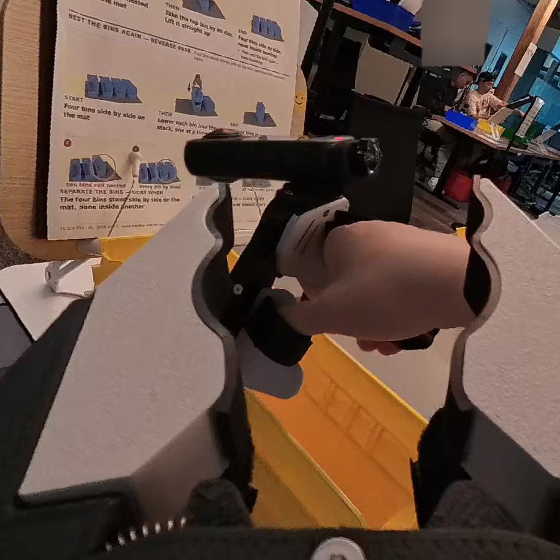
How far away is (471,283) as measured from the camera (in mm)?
101

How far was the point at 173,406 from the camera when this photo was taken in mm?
76

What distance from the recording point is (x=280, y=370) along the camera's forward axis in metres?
0.29

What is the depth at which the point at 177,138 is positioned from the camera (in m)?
0.51

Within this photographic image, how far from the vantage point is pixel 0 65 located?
398mm

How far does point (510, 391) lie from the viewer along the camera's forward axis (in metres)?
0.07

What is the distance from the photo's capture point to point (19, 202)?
432 mm

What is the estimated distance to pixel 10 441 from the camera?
2.99 inches

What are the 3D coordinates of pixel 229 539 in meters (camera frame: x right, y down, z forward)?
(-0.004, 0.027, 0.058)

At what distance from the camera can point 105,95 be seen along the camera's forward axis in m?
0.45
